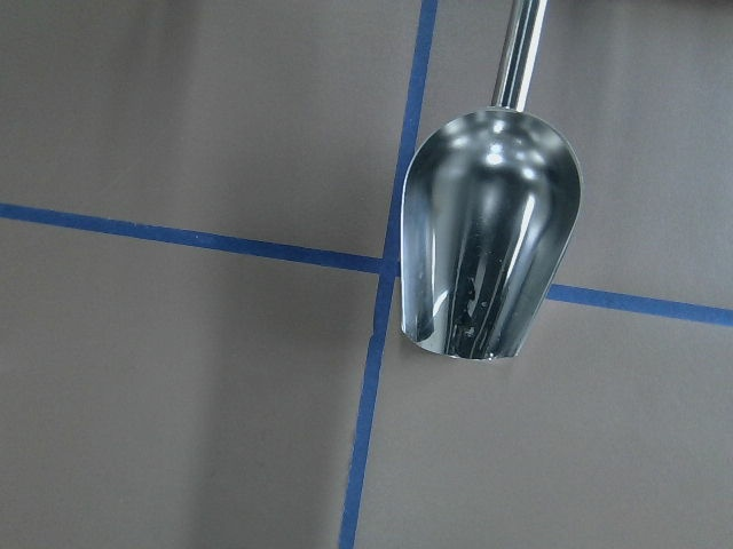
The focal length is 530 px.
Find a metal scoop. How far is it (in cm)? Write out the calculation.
Pixel: (493, 195)
Opposite edges: (407, 173), (580, 184)
Apparent size = sqrt((580 - 407)^2 + (184 - 173)^2) = 173 px
Real size: about 9.3 cm
Distance from the camera = focal length * real size / apparent size = 530 * 9.3 / 173 = 28.5 cm
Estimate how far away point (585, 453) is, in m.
0.33
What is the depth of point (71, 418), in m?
0.35
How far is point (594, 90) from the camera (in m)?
0.33
